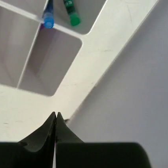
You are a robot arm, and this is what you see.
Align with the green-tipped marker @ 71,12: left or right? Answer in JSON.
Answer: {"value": "right"}
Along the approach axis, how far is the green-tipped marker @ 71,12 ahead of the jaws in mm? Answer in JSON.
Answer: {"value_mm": 102}
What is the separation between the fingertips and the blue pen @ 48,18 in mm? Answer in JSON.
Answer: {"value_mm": 93}
